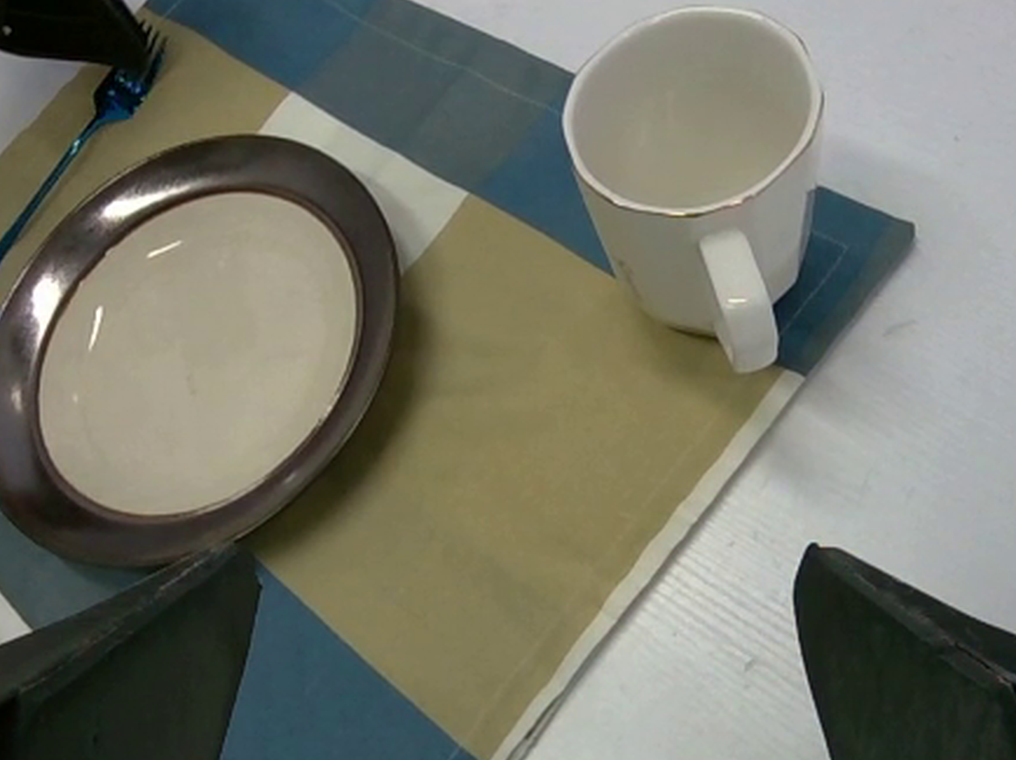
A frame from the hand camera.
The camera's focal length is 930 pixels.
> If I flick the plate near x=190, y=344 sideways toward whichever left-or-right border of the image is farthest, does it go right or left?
Right
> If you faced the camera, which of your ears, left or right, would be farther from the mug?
Right
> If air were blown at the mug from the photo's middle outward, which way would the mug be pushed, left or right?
Right
